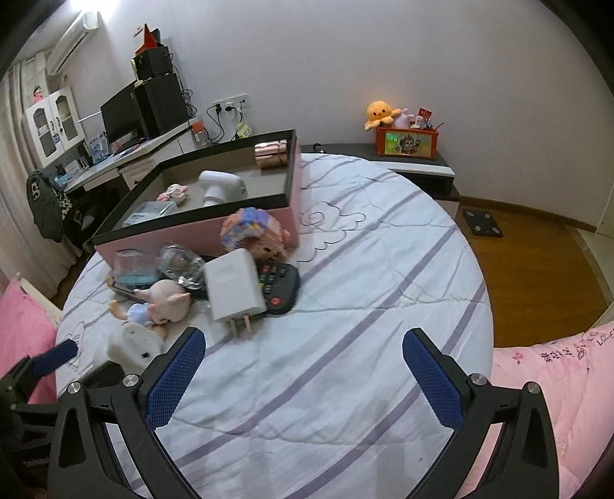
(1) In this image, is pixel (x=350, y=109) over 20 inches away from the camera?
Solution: yes
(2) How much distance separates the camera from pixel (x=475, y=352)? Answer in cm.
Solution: Pixel (x=475, y=352) sits about 12.8 centimetres away.
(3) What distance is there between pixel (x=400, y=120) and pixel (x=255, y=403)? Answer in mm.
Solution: Estimated: 1242 millimetres.
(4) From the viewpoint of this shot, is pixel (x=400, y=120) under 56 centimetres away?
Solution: no
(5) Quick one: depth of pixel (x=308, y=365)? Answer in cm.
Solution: It's 14.7 centimetres away.
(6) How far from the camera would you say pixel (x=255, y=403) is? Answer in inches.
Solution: That's 5.2 inches.
